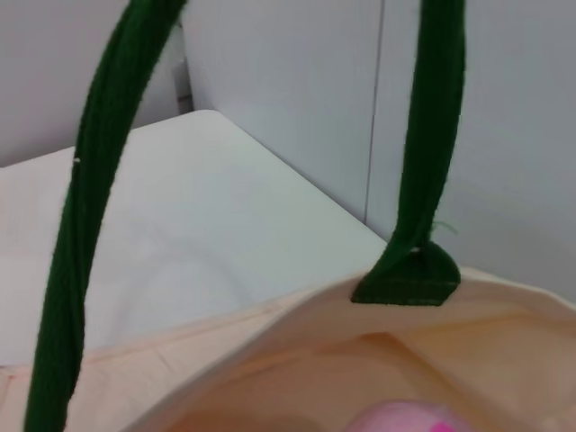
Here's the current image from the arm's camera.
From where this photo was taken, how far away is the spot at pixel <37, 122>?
It's about 726 mm away.
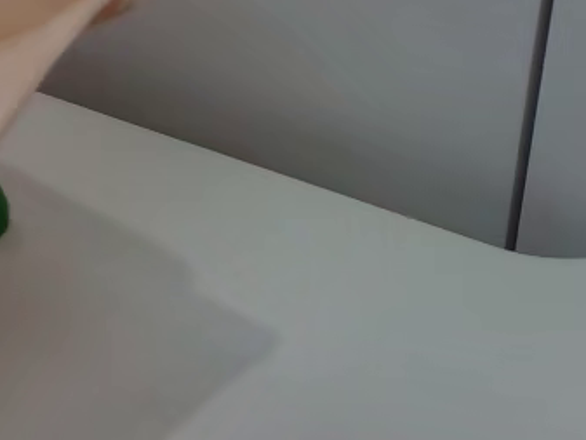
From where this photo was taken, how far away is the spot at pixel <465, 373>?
It's about 355 mm away.
